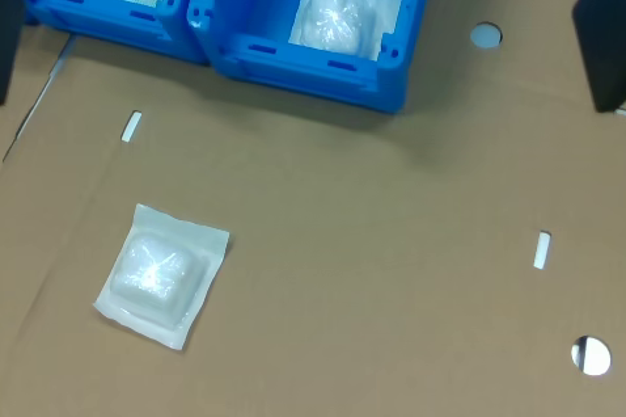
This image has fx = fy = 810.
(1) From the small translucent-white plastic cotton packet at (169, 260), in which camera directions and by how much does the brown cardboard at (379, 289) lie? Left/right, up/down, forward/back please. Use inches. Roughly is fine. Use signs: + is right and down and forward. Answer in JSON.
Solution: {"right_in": 6, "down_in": 1, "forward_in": 0}
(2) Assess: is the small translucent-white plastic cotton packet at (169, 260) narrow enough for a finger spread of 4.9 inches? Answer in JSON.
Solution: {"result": true}
